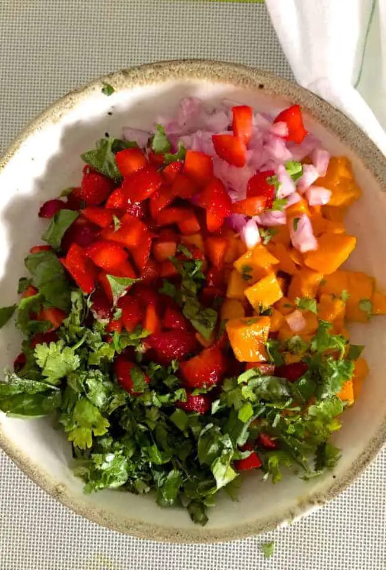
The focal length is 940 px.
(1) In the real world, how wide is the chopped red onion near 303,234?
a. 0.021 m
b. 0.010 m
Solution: b. 0.010 m
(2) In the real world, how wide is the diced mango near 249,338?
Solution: 0.019 m
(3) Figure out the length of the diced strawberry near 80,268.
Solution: 0.021 m
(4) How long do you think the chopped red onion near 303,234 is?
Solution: 0.015 m
